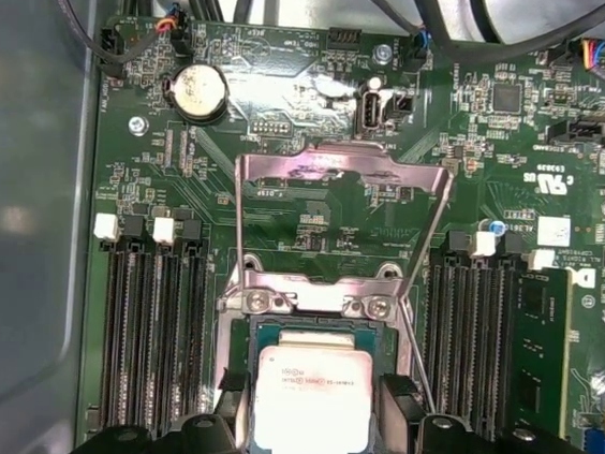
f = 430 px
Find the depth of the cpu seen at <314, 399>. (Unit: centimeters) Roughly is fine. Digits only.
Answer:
16
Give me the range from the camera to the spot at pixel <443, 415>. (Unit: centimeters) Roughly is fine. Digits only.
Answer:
12
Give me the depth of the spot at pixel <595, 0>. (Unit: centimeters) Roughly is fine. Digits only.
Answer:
19
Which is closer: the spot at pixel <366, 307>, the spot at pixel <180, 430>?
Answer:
spot at pixel <180, 430>
